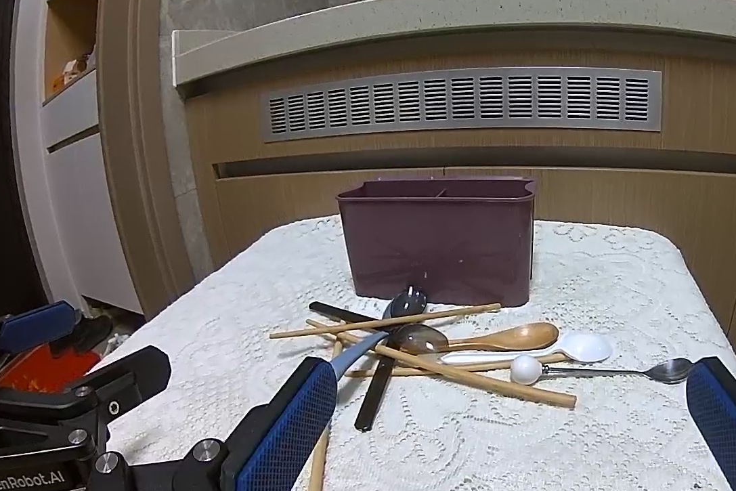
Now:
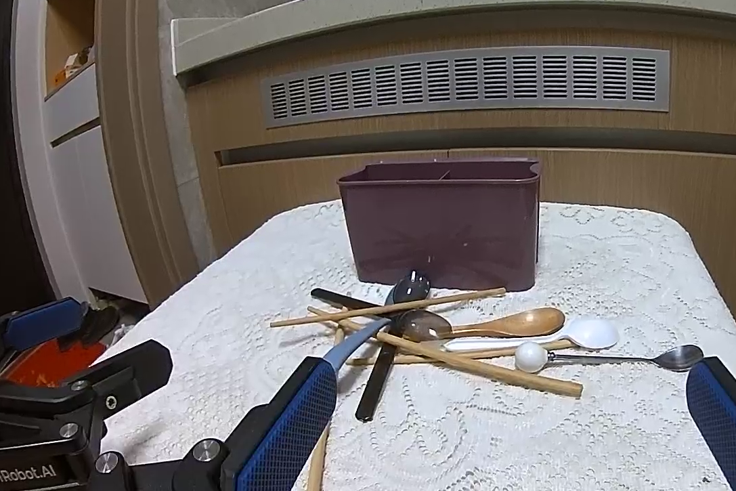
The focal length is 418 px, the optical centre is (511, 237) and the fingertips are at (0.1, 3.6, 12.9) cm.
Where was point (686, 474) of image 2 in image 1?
[677, 480]
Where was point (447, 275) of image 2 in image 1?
[444, 290]
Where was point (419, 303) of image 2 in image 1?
[416, 317]
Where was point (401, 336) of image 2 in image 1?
[399, 348]
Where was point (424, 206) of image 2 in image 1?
[421, 223]
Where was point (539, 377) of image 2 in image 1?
[534, 389]
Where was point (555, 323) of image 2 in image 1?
[549, 337]
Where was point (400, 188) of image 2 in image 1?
[398, 205]
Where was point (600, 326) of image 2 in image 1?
[593, 341]
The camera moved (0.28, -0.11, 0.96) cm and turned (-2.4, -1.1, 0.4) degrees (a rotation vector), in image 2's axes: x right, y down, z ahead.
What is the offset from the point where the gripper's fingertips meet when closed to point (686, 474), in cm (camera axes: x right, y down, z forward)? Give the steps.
Match in image 1: (677, 480)
Lens distortion: too large to triangulate
Depth by eye ~ 18.9 cm
Right of the camera ~ 9.7 cm
Down from the camera ~ 13.1 cm
From the fingertips = (right, down, depth) - fingertips = (9.7, 13.1, 18.9) - (0.1, 3.6, 12.9) = (9.6, 9.5, 6.0) cm
Would closing now pinch that exact spot? no
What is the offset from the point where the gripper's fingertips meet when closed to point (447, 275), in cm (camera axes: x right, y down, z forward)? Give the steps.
Match in image 1: (444, 290)
Lens distortion: small
Corrected for the turn = (444, 290) rotated by (2.4, 1.1, -0.4) degrees = (453, 273)
Parallax in x = 453 - 447 = 6 px, too small to triangulate
Depth by eye ~ 38.4 cm
Right of the camera = (x - centre x) * depth / focal length = (447 - 511) * 38.4 / 418 = -5.9 cm
Down from the camera = (y - centre y) * depth / focal length = (275 - 237) * 38.4 / 418 = 3.5 cm
From the fingertips = (right, down, depth) - fingertips = (-5.9, 3.5, 38.4) - (0.1, 3.6, 12.9) = (-6.0, -0.1, 25.5) cm
Would closing now pinch that exact spot? no
